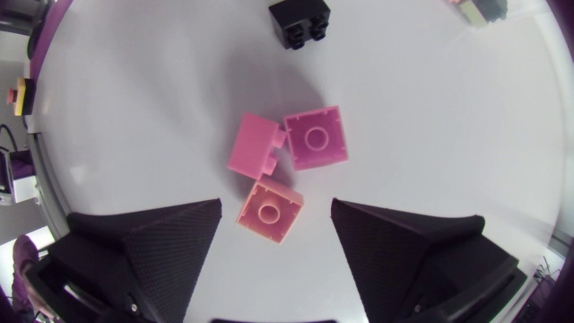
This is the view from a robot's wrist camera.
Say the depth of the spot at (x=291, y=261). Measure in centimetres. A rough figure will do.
About 14 centimetres
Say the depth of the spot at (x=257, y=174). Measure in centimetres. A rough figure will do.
About 11 centimetres
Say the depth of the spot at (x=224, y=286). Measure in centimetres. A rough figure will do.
About 15 centimetres
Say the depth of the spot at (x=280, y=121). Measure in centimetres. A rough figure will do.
About 13 centimetres
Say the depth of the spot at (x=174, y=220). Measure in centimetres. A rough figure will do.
About 6 centimetres
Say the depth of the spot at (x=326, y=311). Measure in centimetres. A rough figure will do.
About 15 centimetres
